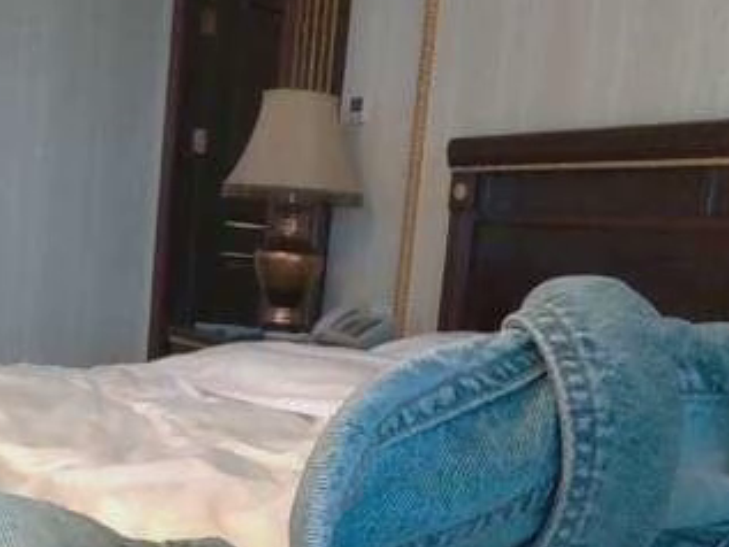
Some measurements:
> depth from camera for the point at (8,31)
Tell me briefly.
From where the picture was taken, the point at (8,31) is about 347.9 cm away.
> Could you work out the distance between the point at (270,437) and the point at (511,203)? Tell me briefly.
The Euclidean distance from the point at (270,437) to the point at (511,203) measures 147.0 cm.
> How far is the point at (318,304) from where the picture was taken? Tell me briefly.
The point at (318,304) appears at a camera distance of 304.6 cm.
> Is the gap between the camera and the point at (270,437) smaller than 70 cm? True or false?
False
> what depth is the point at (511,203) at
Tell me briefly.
Measured from the camera, the point at (511,203) is 244.0 cm away.
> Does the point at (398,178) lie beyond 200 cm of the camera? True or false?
True
